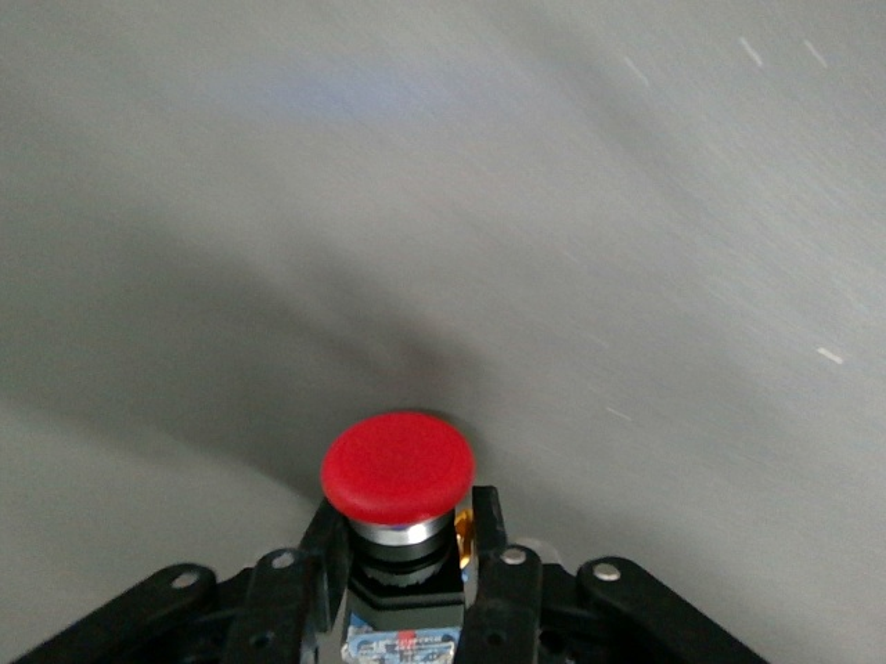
How wide do my fingers need to spread to hold the red-capped button (centimeters)? Digits only.
Answer: 4
What depth does the camera see the red-capped button at (centimeters)? Digits only.
Answer: 14
